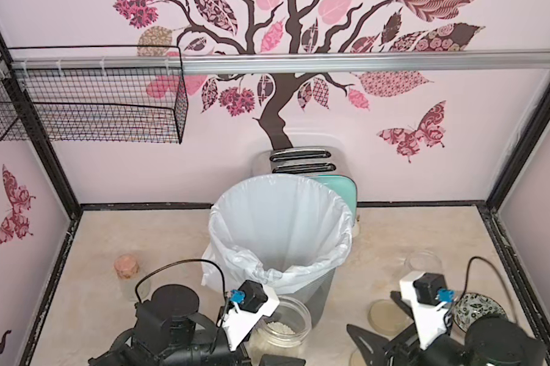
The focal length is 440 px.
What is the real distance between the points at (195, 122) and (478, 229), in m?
0.795
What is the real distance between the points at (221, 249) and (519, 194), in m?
0.888
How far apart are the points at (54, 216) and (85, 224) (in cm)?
8.3
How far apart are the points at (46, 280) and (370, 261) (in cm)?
83.0
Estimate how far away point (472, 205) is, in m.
1.270
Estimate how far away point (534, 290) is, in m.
1.117
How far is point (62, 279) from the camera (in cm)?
107.4
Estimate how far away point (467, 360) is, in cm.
49.4
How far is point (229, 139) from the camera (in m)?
1.132
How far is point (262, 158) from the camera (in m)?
1.114
